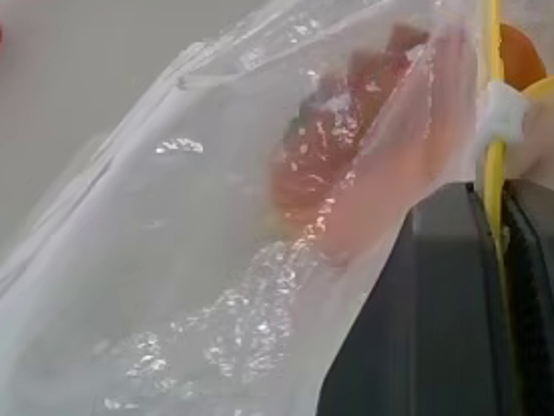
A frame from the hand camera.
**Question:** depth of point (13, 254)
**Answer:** 28.0 centimetres

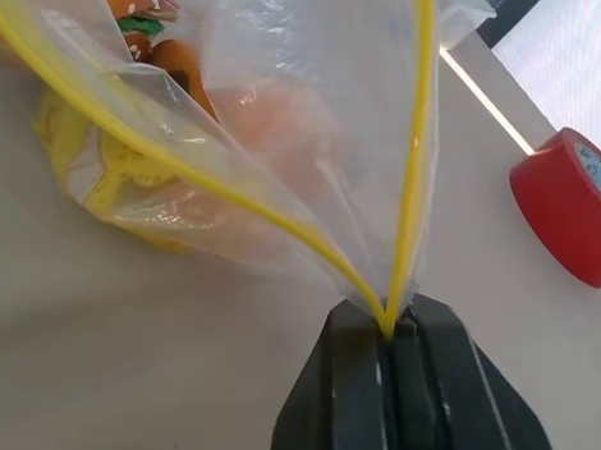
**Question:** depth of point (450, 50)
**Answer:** 46.0 centimetres

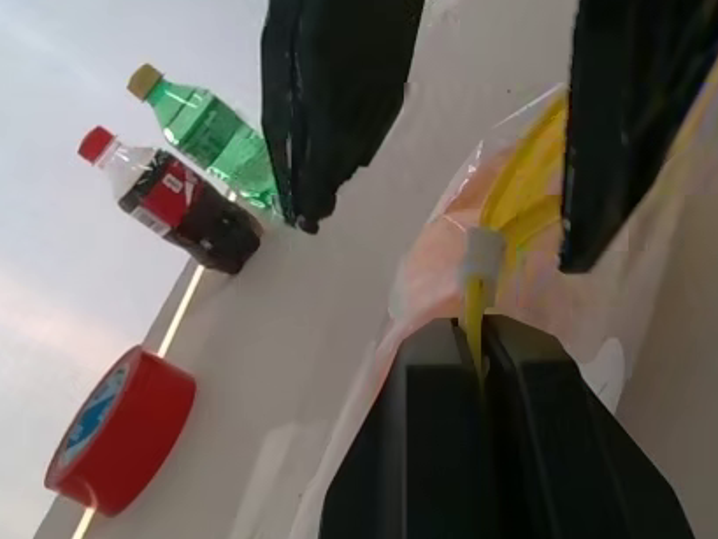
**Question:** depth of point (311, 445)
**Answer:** 31.0 centimetres

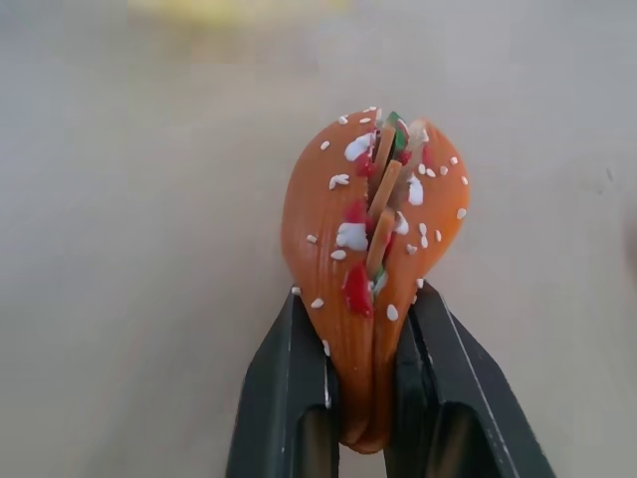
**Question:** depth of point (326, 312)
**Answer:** 6.5 centimetres

